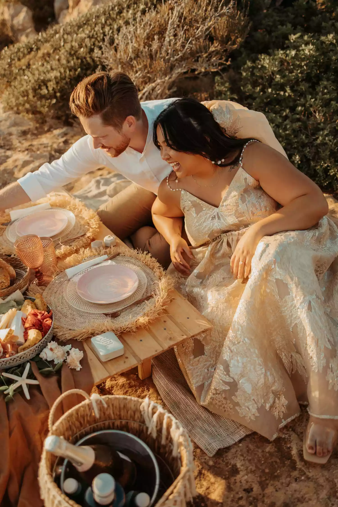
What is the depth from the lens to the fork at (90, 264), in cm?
249.4
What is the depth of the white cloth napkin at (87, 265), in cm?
238.1
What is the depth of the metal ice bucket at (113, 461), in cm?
153.7
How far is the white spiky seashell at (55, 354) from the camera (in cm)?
185.5
